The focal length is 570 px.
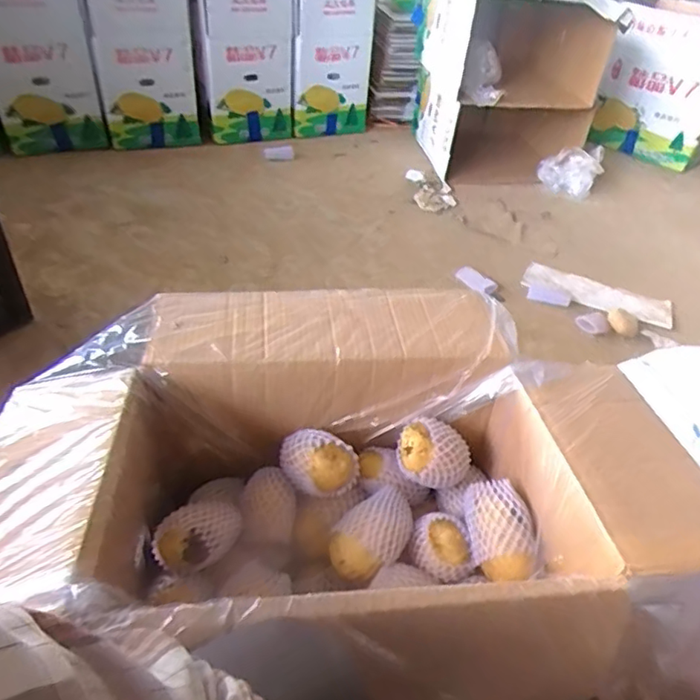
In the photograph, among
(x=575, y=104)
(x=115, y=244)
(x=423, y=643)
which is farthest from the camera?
(x=575, y=104)

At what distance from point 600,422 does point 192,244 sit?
128.4 centimetres

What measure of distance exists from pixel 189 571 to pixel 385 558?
0.21m

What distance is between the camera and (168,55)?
1542 millimetres

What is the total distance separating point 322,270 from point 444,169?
0.60 meters

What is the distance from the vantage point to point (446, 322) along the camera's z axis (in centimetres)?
72.9

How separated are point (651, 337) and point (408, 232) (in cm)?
70.8

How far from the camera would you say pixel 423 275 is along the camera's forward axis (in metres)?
1.51

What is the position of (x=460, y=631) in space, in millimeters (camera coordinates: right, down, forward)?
(92, 235, 472)

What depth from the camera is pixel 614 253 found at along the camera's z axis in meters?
1.63

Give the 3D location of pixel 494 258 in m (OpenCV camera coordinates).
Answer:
(0.397, -0.250, 1.552)

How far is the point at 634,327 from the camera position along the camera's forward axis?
52.43 inches

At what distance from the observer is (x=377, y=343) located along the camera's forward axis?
692 mm

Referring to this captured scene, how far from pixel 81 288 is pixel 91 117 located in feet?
2.34

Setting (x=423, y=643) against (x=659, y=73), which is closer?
(x=423, y=643)

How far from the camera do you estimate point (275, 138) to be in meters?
1.97

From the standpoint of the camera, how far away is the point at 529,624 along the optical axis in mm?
483

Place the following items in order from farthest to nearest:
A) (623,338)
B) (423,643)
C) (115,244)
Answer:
(115,244)
(623,338)
(423,643)

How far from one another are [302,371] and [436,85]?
4.849 feet

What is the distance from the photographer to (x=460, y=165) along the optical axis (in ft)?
6.78

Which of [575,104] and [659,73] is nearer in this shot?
[575,104]

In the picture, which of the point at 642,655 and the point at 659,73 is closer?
the point at 642,655

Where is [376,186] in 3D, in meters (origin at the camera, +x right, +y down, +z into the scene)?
(0.088, -0.547, 1.889)
